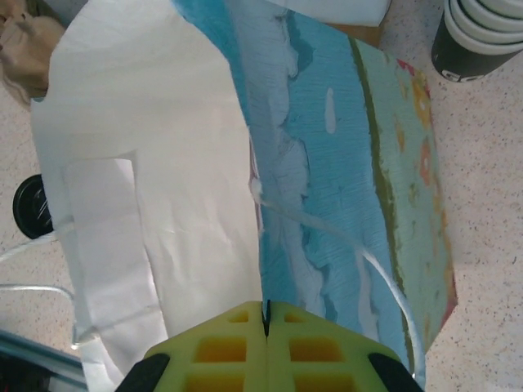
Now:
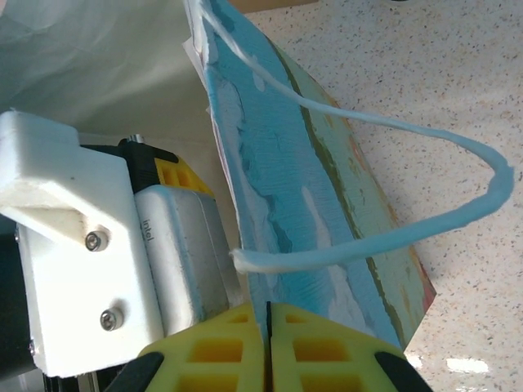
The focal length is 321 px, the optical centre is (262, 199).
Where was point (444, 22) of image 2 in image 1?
[483, 110]
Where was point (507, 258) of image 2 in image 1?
[488, 325]
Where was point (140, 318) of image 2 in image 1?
out of view
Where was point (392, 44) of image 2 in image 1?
[434, 116]
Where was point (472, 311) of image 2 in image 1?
[449, 362]
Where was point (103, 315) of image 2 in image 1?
out of view
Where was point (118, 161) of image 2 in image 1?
moved
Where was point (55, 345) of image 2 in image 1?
out of view
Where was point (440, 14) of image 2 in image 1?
[482, 101]
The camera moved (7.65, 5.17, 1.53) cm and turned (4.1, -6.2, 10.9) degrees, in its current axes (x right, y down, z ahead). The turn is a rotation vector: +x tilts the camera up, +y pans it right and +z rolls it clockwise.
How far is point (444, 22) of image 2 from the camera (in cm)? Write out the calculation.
Match in image 1: (483, 110)
Lens distortion: small
Without the rotation = (483, 110) rotated by (-4.1, 6.2, -10.9) degrees = (512, 82)
Shift in x = 512 - 444 = 68 px
Pixels from centre = 512 - 262 = 250 px
Depth = (focal length * move right - pixels from centre * move ahead) / shift = (321 * 7.65 - 250 * 1.53) / 68 = (2455.65 - 382.5) / 68 = 2073.15 / 68 = 30.5 cm
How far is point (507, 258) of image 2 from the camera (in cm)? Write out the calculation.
Match in image 1: (488, 325)
Lens distortion: small
Without the rotation = (488, 325) rotated by (-4.1, 6.2, -10.9) degrees = (578, 311)
Shift in x = 578 - 507 = 71 px
Pixels from centre = 578 - 262 = 316 px
Depth = (focal length * move right - pixels from centre * move ahead) / shift = (321 * 7.65 - 316 * 1.53) / 71 = (2455.65 - 483.48) / 71 = 1972.17 / 71 = 27.8 cm
